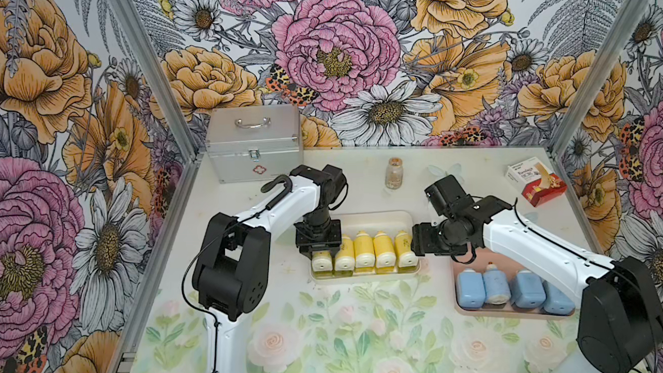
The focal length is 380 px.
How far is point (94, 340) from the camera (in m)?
0.820
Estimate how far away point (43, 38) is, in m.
0.688
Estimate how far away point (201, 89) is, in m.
1.102
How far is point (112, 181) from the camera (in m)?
0.880
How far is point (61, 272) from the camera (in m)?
0.731
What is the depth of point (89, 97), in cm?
80.6
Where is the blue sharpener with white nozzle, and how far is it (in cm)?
(496, 288), 84.6 cm
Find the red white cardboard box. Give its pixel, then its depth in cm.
(540, 186), 109.4 cm
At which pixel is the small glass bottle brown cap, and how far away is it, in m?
(394, 179), 1.118 m
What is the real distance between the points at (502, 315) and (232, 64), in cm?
93.4
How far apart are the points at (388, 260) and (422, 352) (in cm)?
21.2
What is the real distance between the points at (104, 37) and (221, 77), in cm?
28.5
